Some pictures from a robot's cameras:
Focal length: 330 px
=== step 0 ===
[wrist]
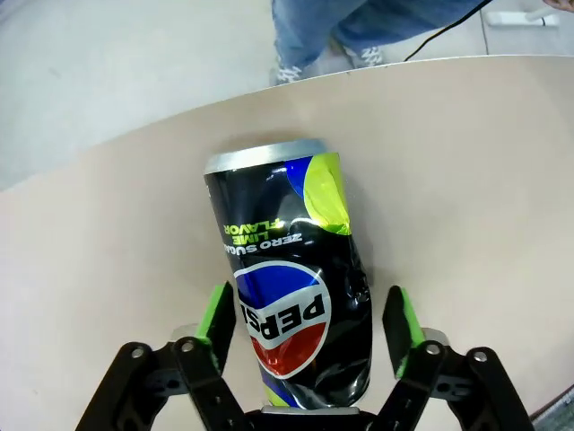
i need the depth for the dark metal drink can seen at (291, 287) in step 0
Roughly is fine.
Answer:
109 millimetres
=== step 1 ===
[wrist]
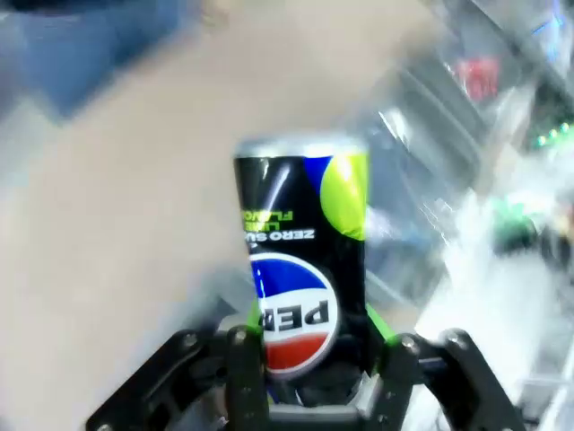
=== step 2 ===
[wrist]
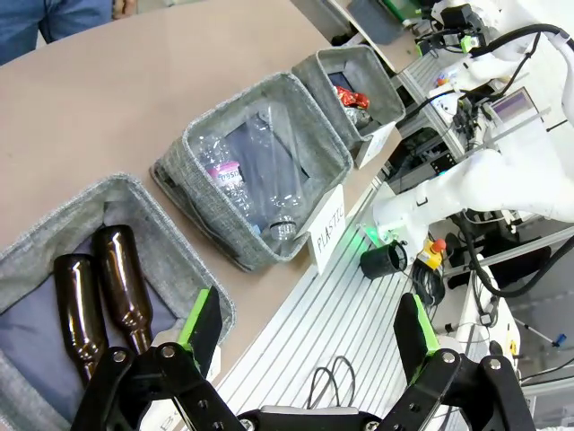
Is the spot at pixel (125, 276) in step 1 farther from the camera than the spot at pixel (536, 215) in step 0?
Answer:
yep
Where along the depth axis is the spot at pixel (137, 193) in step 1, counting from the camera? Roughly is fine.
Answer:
394 millimetres
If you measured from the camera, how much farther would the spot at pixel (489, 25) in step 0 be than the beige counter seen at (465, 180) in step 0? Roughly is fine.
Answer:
768 millimetres
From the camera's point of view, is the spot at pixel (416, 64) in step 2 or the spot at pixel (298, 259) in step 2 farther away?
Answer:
the spot at pixel (416, 64) in step 2
